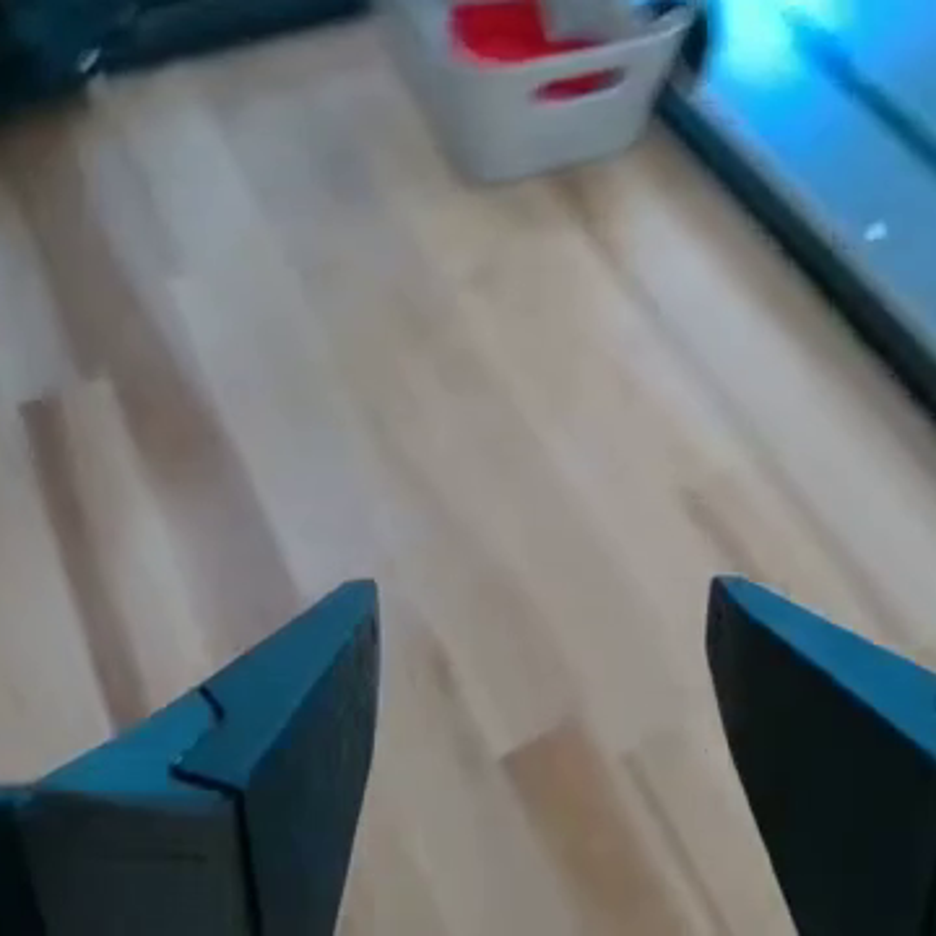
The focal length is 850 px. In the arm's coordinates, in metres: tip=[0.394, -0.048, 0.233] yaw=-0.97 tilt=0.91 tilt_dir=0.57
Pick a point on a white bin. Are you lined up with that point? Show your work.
White bin: pixel (513, 133)
Spot straight below the gripper: (481, 857)
Offset right in the image ≈ 0.018 m
Offset up in the image ≈ 0.355 m
Image right, in the arm's axes = (cos(yaw), sin(yaw)) = (cos(-0.97), sin(-0.97)) = (0.565, -0.825)
Image up, in the arm's axes = (-sin(yaw), cos(yaw)) = (0.825, 0.565)
Move = offset right · image right + offset up · image up = 0.018 · (0.565, -0.825) + 0.355 · (0.825, 0.565) = (0.303, 0.186) m
Goal = tip + move = (0.394, -0.048) + (0.303, 0.186) = (0.697, 0.138) m
Distance to move = √(0.303² + 0.186²) = 0.356 m
Lined up (within 0.02 m)? 0.356 ≥ 0.02, so no
